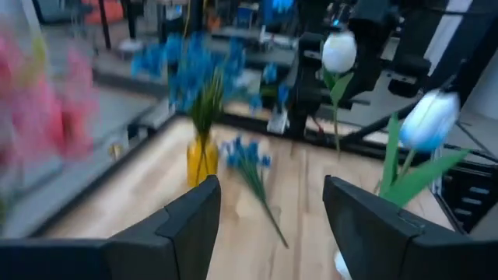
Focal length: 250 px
real length of the pale blue tulip @ (429, 121)?
a) 71 mm b) 50 mm
b)
Judging from the image, how far is the pale blue tulip @ (429, 121) from the broad leaf @ (412, 183)?
a) 327 mm b) 50 mm c) 175 mm d) 94 mm
b)
What's the z-distance of the pale blue tulip @ (429, 121) from the camera?
a) 117 mm b) 193 mm
b)
